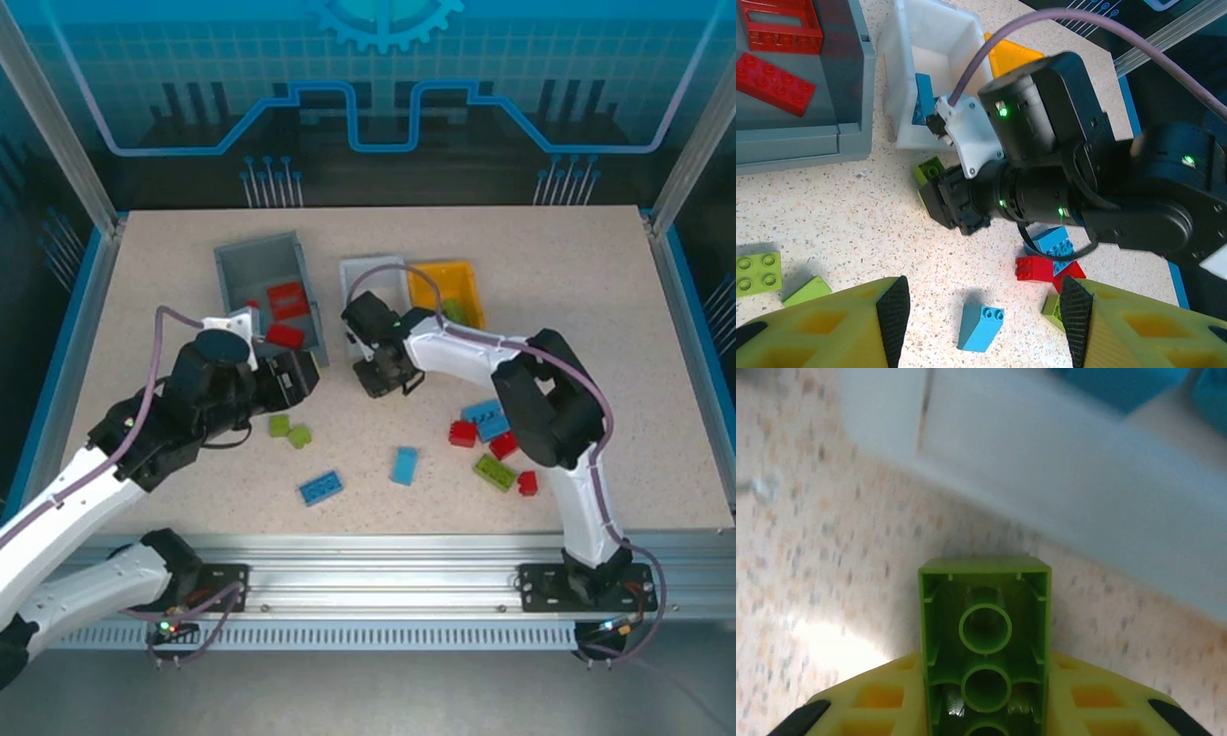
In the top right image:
Question: Approach-axis distance from fingertips to the loose blue brick at (982,327), please. Report lengths in cm. Roughly is fine.
Answer: About 15 cm.

Question: Give the two-axis move, ignoring depth, that centers the gripper on the loose blue brick at (982,327). Report lengths in cm. Roughly is fine.
Answer: Left 0 cm and down 21 cm.

